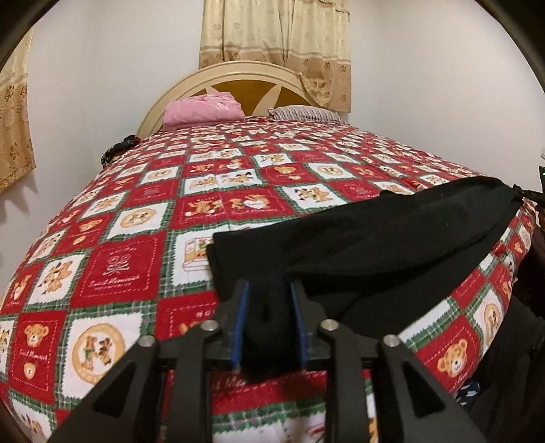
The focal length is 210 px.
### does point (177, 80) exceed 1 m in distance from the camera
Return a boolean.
true

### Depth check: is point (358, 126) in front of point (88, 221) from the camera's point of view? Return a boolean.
false

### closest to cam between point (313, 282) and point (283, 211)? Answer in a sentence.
The nearer to the camera, of point (313, 282) and point (283, 211), is point (313, 282).

